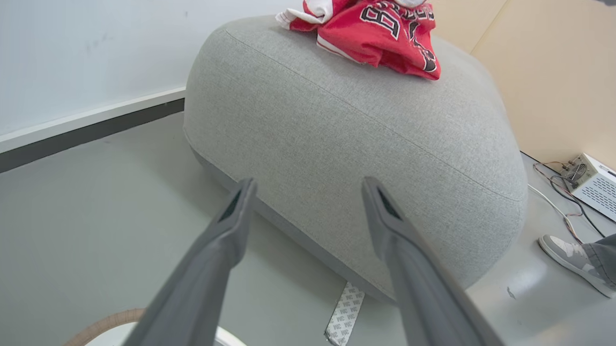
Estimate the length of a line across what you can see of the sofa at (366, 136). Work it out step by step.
Physical size ≈ 50.8 cm
Edge pixels: (224, 25), (508, 247)
Apparent size = √((508 - 224)² + (247 - 25)²) = 360 px
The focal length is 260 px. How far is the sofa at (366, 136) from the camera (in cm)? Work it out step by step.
Depth = focal length · physical size / apparent size = 260 · 50.8 / 360 = 36.7 cm
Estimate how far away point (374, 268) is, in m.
0.39
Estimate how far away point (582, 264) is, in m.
0.73
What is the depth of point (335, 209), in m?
0.38
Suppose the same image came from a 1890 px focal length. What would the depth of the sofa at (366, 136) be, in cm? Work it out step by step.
Depth = focal length · physical size / apparent size = 1890 · 50.8 / 360 = 266.7 cm
